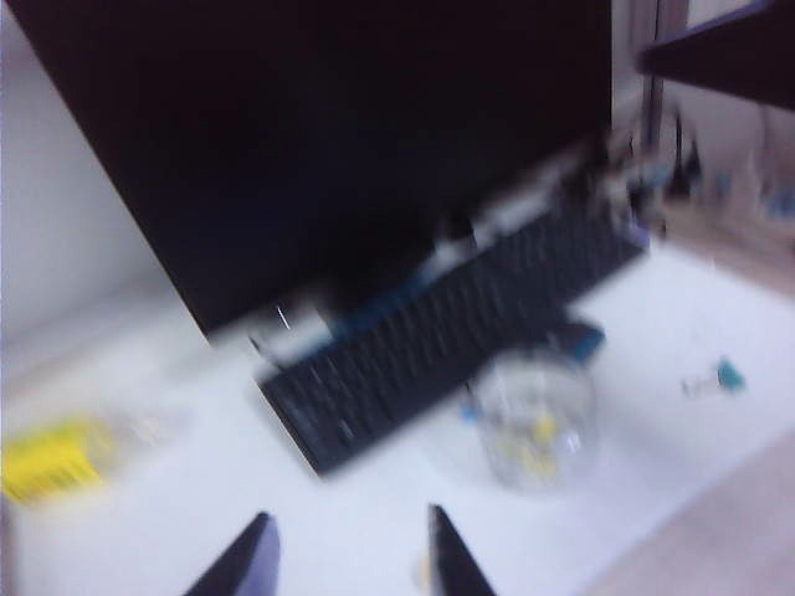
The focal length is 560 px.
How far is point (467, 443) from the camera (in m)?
0.512
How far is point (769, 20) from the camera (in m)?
0.260
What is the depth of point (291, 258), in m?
0.568
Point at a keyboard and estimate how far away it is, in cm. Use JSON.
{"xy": [349, 394], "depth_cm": 55.0}
